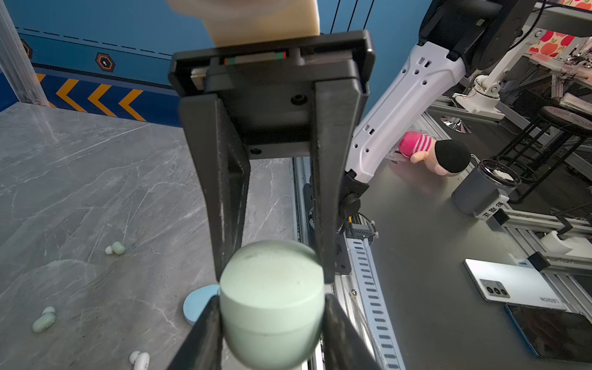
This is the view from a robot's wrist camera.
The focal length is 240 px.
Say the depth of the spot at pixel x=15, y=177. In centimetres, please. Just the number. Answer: 39.7
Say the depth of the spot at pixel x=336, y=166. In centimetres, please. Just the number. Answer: 10.3
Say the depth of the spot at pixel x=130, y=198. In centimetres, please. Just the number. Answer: 43.0
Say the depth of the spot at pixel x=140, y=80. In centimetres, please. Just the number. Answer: 58.3
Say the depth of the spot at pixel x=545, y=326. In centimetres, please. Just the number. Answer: 47.5
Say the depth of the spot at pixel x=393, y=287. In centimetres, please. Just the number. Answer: 45.2
